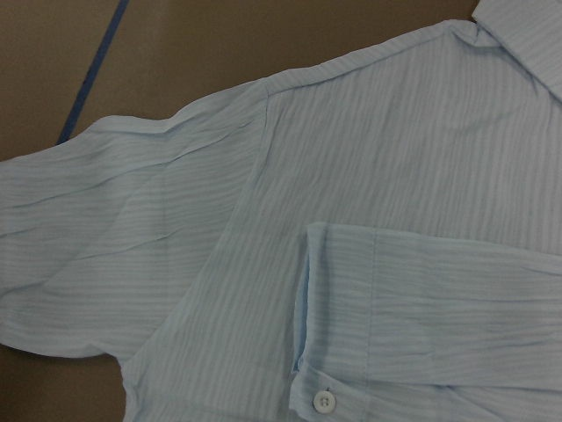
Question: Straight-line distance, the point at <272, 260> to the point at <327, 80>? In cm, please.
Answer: Around 13.8 cm.

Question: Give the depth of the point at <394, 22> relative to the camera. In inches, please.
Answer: That's 11.8 in.

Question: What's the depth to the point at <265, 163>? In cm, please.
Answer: Roughly 28.8 cm from the viewpoint.

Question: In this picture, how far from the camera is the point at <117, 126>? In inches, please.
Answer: 12.7 in.

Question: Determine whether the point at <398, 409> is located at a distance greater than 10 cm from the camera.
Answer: Yes

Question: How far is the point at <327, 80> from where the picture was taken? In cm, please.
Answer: Roughly 29.7 cm from the viewpoint.

